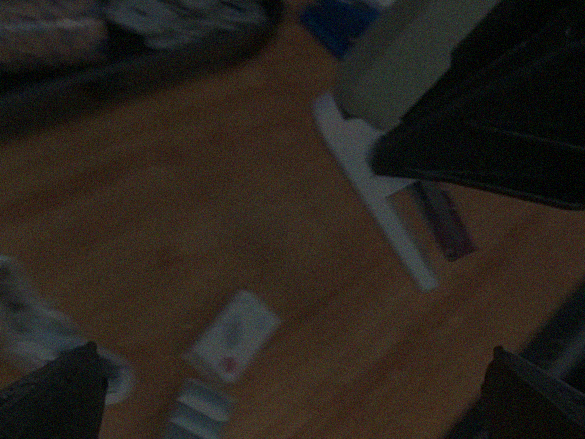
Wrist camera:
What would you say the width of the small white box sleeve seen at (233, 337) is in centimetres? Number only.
3.1
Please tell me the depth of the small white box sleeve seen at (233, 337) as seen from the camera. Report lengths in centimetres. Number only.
38.6
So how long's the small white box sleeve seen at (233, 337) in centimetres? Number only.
5.9
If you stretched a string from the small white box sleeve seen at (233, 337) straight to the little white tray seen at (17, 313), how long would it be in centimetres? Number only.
12.3
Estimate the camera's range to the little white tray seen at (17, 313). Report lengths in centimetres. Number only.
30.9
